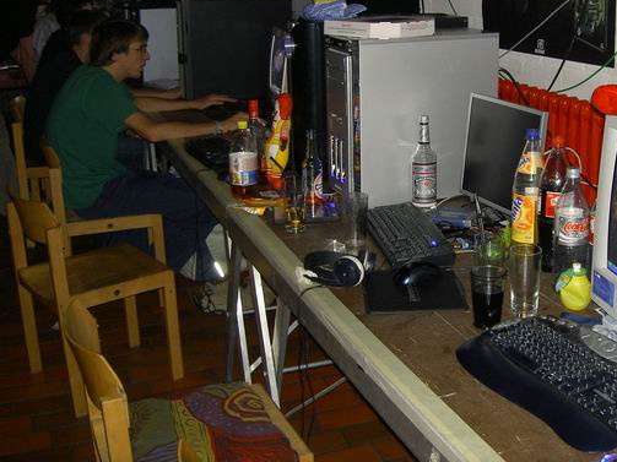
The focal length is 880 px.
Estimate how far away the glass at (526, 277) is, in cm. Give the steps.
Edge pixels: (525, 245), (523, 318)
True span ≈ 16.3 cm
Span in pixels = √((525 - 523)² + (318 - 245)²) = 73 px
Distance = focal length × true span / span in pixels = 880 × 16.3 / 73 = 196.5 cm
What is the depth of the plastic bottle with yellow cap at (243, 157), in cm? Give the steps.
Edge pixels: (244, 118), (243, 196)
True span ≈ 25.5 cm
Span in pixels = √((244 - 243)² + (196 - 118)²) = 78 px
Distance = focal length × true span / span in pixels = 880 × 25.5 / 78 = 287.7 cm
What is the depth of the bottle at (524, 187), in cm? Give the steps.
Edge pixels: (531, 128), (524, 245)
True span ≈ 30.6 cm
Span in pixels = √((531 - 524)² + (245 - 128)²) = 117 px
Distance = focal length × true span / span in pixels = 880 × 30.6 / 117 = 230.2 cm
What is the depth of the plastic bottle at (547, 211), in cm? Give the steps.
Edge pixels: (561, 136), (542, 268)
True span ≈ 33.4 cm
Span in pixels = √((561 - 542)² + (268 - 136)²) = 133 px
Distance = focal length × true span / span in pixels = 880 × 33.4 / 133 = 221.0 cm
